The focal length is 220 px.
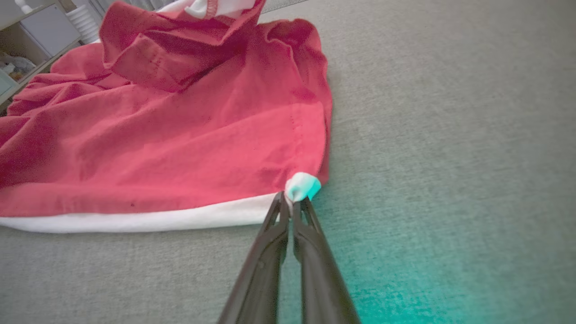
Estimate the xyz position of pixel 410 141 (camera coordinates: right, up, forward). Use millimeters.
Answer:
(65, 20, 118)

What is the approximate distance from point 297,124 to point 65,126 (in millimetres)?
176

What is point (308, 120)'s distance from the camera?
13.4 centimetres

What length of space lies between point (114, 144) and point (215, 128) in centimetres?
7.2

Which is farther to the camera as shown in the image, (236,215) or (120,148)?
(120,148)

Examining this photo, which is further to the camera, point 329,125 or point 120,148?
point 120,148

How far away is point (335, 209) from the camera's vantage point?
109 millimetres

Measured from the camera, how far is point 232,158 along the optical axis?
0.133 m

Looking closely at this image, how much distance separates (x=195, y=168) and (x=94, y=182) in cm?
7.5

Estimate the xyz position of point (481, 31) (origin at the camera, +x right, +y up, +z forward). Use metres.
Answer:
(0.145, 0.112, 0.158)

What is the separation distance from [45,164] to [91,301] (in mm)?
116

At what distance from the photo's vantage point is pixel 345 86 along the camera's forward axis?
0.152 m

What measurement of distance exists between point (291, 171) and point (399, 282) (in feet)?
0.230

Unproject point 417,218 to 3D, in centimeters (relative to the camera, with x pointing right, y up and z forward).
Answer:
(5.8, -1.8, 9.9)

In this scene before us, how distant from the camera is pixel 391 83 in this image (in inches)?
5.68

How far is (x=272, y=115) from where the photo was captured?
0.142 metres

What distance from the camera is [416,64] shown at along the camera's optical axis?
0.150 metres

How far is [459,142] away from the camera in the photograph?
0.112 meters

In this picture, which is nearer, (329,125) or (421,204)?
(421,204)

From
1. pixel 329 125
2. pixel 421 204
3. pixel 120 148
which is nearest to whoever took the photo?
pixel 421 204

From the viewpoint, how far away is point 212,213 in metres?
0.118

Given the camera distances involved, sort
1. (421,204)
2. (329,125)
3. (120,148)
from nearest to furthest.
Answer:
(421,204), (329,125), (120,148)

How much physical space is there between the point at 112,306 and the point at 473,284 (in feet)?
0.545
